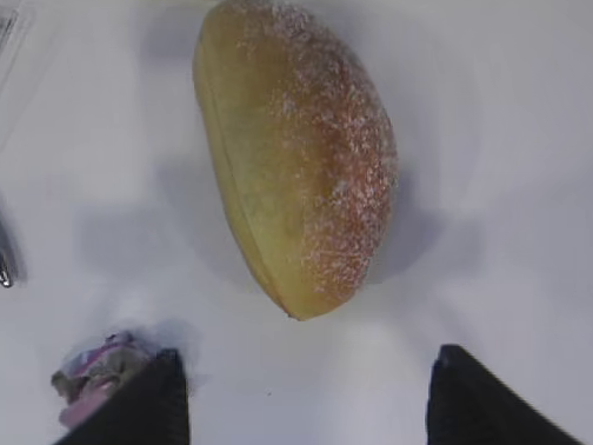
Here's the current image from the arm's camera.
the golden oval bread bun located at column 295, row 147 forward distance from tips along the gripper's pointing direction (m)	0.069
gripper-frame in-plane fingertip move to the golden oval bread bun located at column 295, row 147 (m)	0.001 to the left, then 0.028 up
